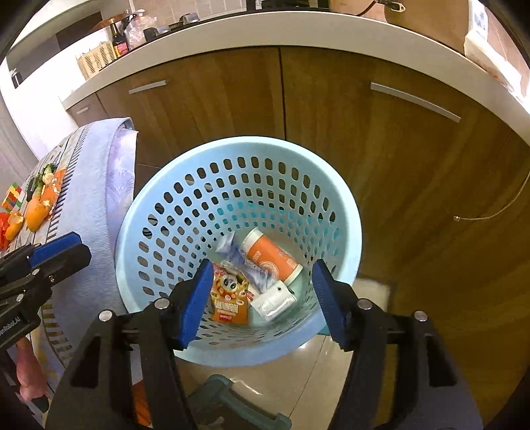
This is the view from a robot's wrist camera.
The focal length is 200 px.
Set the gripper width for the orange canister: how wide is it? 4.7 centimeters
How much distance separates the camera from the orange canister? 36.0 centimeters
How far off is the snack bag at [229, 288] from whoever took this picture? 32.4 centimeters
